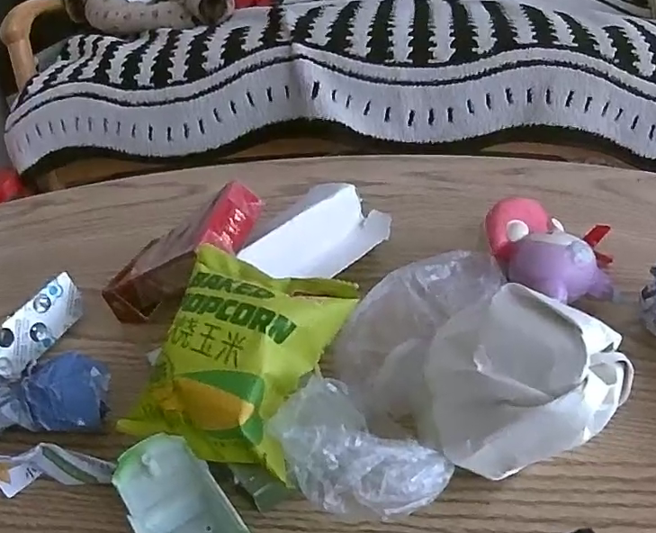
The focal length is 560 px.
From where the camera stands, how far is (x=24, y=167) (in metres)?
0.998

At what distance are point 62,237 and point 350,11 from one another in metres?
0.699

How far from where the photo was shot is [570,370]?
162 mm

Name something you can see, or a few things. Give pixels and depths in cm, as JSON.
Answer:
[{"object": "sofa", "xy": [418, 22], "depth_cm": 84.1}]

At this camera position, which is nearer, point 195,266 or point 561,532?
point 561,532

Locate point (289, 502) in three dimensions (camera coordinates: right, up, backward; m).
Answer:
(-0.015, -0.091, -0.201)

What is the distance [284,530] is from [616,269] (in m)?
0.245

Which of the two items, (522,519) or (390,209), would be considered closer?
(522,519)

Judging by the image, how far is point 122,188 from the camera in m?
0.478

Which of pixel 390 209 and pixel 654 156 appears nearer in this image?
pixel 390 209

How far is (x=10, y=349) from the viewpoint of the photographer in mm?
278

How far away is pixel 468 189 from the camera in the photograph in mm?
395

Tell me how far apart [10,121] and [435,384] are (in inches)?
42.95

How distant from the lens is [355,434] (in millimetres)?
177

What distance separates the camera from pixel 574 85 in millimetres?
767

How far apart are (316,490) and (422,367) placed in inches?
2.30

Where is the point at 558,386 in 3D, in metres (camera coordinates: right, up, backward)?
(0.073, -0.036, -0.162)

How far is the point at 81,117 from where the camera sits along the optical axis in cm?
93.0
